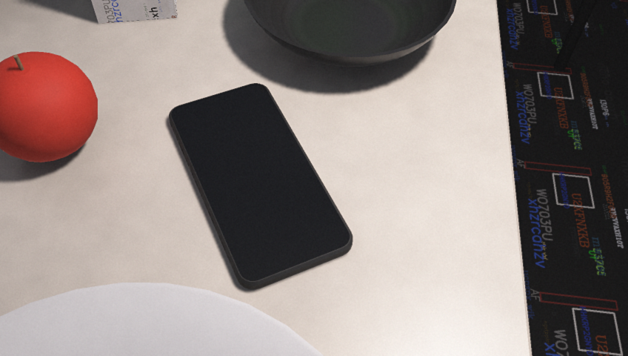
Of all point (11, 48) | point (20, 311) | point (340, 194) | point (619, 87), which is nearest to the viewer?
point (20, 311)

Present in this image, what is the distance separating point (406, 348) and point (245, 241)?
0.109 metres

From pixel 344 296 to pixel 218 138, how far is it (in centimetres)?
13.6

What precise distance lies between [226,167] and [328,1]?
18.9 centimetres

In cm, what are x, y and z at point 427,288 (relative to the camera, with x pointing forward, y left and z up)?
(35.6, -6.5, -6.4)

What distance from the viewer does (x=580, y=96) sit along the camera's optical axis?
145.0cm

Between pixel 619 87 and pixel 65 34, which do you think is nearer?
pixel 65 34

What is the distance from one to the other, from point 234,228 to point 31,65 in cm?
15.4

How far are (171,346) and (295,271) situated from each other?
0.262ft

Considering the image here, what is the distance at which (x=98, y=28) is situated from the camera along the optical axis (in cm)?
48.5

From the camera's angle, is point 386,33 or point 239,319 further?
point 386,33

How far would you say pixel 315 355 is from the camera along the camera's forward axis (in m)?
0.305

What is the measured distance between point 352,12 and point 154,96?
17.2 cm

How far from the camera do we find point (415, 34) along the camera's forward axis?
47.0 centimetres

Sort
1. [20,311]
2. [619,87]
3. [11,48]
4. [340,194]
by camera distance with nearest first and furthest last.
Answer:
[20,311], [340,194], [11,48], [619,87]

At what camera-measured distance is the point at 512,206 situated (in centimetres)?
39.2

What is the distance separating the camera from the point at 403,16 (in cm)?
49.3

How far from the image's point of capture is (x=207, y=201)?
37.9 cm

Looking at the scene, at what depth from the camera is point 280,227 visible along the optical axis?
1.210 ft

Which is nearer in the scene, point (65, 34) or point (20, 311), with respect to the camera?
point (20, 311)

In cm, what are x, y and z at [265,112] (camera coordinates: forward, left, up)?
(42.5, 3.3, 4.5)

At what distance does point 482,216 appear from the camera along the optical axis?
38.7 centimetres

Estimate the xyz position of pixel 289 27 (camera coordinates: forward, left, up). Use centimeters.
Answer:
(48.3, 1.9, 11.7)
